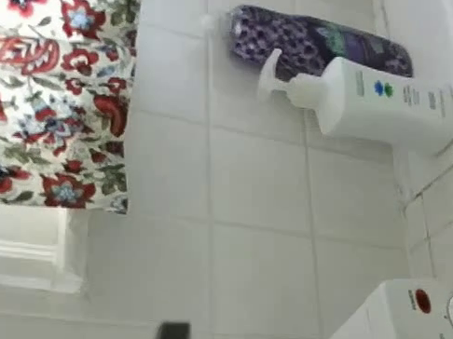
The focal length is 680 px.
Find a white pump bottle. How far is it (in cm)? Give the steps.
Location: (370, 104)
Edges: (352, 136), (364, 66)
Size in the image = √((364 - 352)² + (136 - 66)²) = 71 px
Physical size ≈ 6.9 cm
Depth = focal length · physical size / size in the image = 680 · 6.9 / 71 = 66.1 cm
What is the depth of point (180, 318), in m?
0.601
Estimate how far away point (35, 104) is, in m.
0.591
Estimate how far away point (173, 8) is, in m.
0.756
